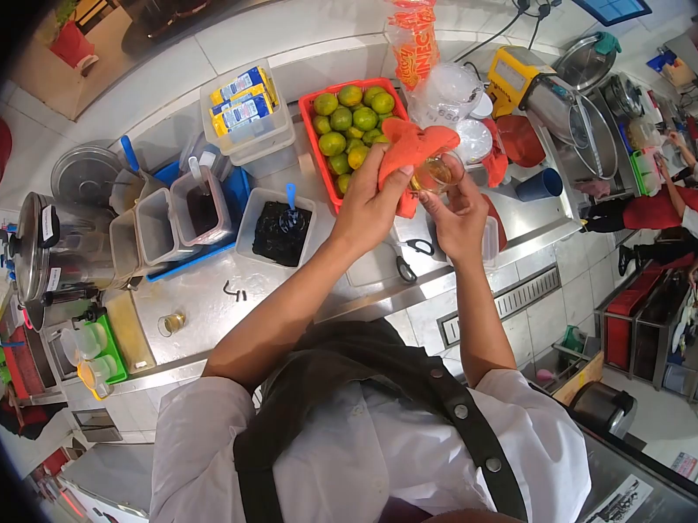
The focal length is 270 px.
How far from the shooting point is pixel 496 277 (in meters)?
1.449

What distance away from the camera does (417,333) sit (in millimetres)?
1454

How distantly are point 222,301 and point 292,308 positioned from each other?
0.409m

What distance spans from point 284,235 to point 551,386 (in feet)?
5.341

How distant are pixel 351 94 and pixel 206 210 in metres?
0.447

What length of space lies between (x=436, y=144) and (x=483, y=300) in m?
0.224

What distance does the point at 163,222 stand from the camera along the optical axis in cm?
56.5

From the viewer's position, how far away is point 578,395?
0.984 m

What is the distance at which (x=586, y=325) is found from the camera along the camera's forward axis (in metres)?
1.479

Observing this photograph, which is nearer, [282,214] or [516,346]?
[282,214]

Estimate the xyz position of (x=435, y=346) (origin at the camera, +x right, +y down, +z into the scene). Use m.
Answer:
(0.487, 0.493, 1.437)

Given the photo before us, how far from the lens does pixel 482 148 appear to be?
0.519 meters

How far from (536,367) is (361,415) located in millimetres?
1912

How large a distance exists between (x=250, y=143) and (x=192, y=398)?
41.1cm

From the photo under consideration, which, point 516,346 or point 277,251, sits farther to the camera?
point 516,346

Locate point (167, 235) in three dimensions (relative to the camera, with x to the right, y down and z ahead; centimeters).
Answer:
(-46.4, -6.7, 56.7)

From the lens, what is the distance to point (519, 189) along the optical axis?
25.43 inches

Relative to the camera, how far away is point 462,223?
1.029 ft

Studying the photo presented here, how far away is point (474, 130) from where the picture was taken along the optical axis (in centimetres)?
50.8

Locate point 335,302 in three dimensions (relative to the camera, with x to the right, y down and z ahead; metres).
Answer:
(-0.032, 0.097, 0.635)
